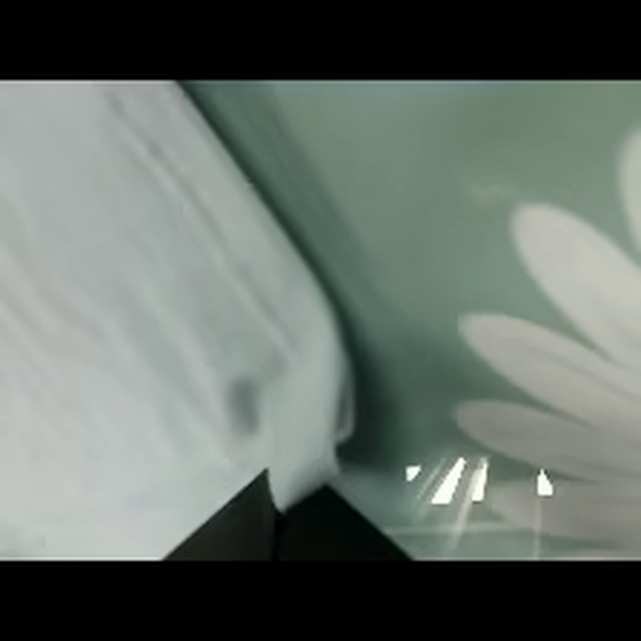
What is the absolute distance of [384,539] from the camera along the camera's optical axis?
0.141 metres

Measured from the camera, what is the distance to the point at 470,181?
0.116 meters

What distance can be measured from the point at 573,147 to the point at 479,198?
18mm

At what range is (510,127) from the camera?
0.106m

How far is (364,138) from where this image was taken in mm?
123

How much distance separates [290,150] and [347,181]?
0.014 metres

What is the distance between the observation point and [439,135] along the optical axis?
11.4 cm

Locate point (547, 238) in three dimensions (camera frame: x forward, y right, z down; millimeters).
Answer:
(114, 47, -20)

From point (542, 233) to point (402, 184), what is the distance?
0.089 feet

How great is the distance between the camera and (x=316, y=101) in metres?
0.124

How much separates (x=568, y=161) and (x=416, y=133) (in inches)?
1.02

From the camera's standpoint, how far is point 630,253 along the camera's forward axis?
0.107 metres

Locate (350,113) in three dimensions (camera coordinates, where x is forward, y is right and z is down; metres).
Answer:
(0.121, 0.013, -0.045)

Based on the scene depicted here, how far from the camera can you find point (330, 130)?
126mm

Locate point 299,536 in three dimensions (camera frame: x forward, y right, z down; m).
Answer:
(0.154, 0.005, 0.042)

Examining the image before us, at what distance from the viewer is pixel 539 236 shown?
0.115m

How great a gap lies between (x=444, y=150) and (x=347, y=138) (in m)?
0.020
